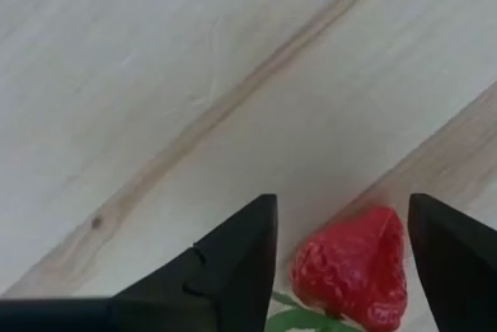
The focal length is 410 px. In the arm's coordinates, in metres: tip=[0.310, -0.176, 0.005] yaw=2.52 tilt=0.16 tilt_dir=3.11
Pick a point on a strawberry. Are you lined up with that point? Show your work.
Strawberry: at (352, 270)
Spot straight below the gripper: (339, 201)
Offset right in the image ≈ -0.001 m
Offset up in the image ≈ -0.011 m
Image right, in the arm's axes = (cos(yaw), sin(yaw)) = (cos(2.52), sin(2.52)) = (-0.813, 0.582)
Image up, in the arm's axes = (-sin(yaw), cos(yaw)) = (-0.582, -0.813)
Move = offset right × image right + offset up × image up = -0.001 × (-0.813, 0.582) + (-0.011) × (-0.582, -0.813) = (0.007, 0.008) m
New position = tip + move = (0.310, -0.176) + (0.007, 0.008) = (0.317, -0.168) m
Length of the move = √(0.007² + 0.008²) = 0.011 m
Lined up (within 0.02 m)? 0.011 < 0.02, so yes
